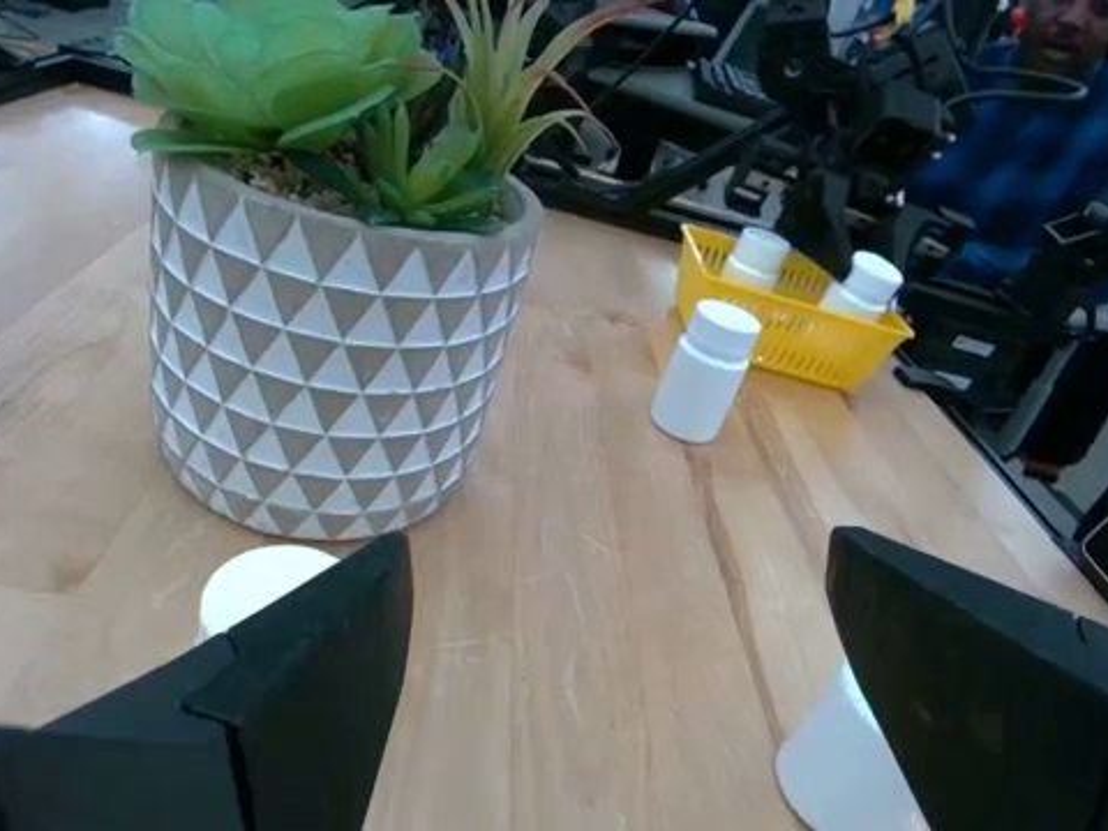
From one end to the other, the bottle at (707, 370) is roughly 3.0 inches.
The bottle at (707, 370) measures 1.5 inches across.
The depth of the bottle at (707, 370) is 15.5 inches.
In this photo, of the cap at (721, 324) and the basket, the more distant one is the basket.
